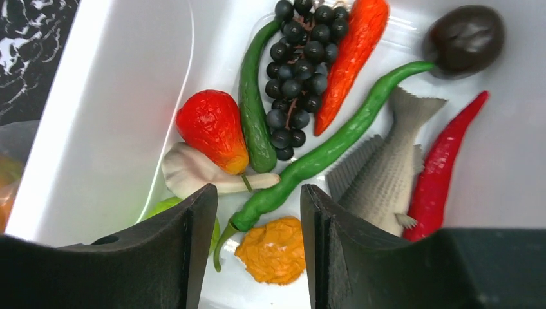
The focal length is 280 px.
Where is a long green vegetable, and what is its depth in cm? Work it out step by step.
Pixel: (266, 201)
Opposite edges: (213, 254), (417, 61)
Span in pixels = sqrt((417 - 213)**2 + (254 - 61)**2) = 281 px
Actual span ~ 26.4 cm
Distance = focal length * actual span / span in pixels = 280 * 26.4 / 281 = 26.3 cm
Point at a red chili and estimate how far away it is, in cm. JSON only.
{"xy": [429, 199], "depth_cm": 25.3}
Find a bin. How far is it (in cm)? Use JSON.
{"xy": [150, 53], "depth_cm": 19.4}
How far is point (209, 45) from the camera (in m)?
0.28
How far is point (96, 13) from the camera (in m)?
0.15
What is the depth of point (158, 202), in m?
0.26
